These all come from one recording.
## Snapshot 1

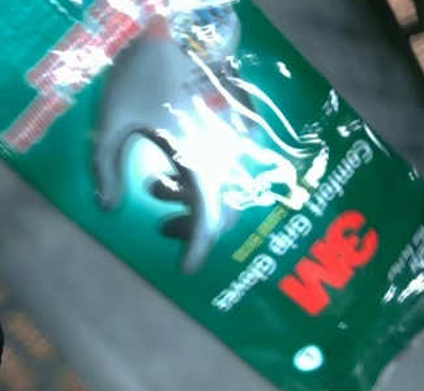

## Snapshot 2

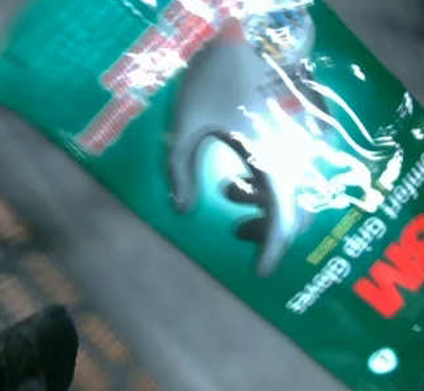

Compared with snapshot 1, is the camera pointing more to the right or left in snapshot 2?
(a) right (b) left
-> (b) left
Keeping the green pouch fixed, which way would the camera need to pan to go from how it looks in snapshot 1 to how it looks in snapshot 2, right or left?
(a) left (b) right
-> (a) left
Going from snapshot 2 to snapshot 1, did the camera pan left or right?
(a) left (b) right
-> (b) right
